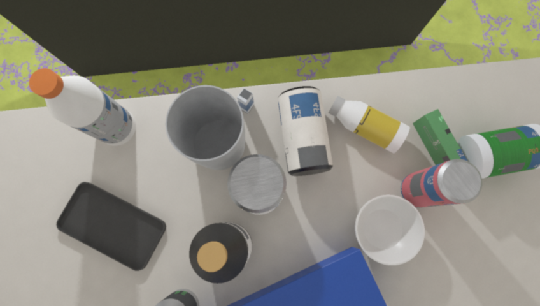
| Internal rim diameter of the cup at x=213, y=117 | 9.1cm |
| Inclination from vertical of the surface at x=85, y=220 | 90° |
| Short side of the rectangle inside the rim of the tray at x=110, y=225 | 7.6cm |
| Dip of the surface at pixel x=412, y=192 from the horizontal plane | 90° |
